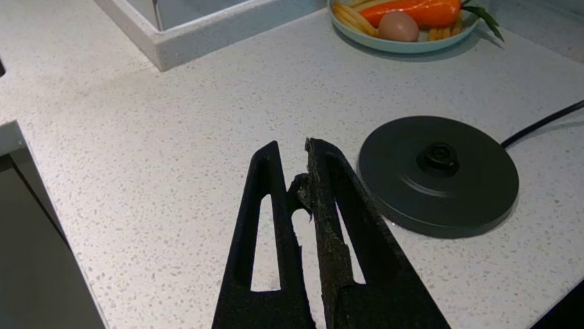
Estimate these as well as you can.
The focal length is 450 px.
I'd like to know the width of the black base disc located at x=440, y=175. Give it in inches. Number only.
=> 5.2
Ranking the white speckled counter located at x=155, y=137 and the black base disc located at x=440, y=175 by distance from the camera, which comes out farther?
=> white speckled counter
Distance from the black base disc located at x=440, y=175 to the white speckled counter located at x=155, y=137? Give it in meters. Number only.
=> 0.275
